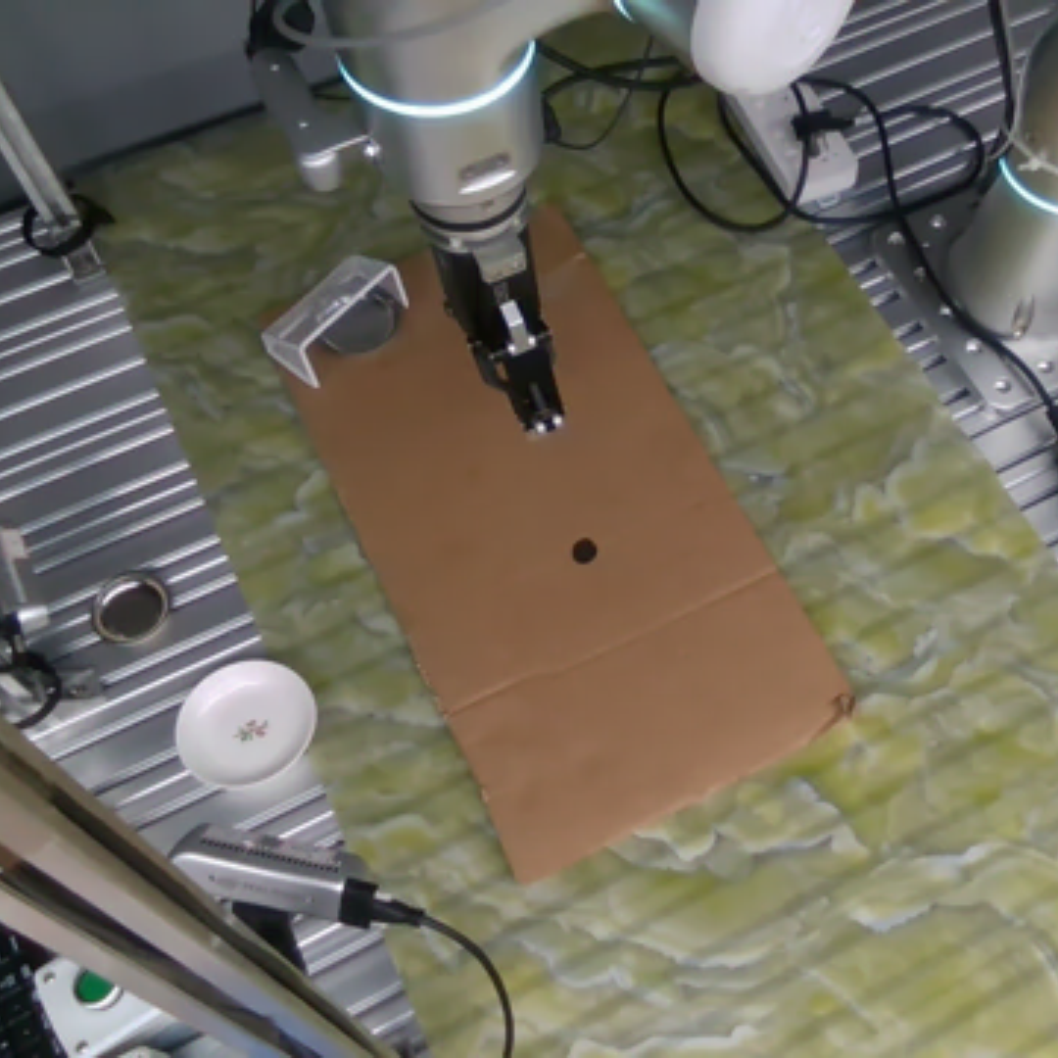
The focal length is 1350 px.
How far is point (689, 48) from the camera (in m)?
0.64
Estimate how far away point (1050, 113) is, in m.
1.01
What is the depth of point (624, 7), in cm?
66.1
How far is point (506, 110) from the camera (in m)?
0.70
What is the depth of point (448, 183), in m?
0.72
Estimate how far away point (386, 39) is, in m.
0.64
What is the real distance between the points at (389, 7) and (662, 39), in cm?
12.8
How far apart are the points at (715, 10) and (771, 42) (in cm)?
3.2
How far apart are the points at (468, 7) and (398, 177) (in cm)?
13.0
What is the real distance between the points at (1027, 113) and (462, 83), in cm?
52.5
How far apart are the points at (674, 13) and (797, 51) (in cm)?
6.3
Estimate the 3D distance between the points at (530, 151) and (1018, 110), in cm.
46.8
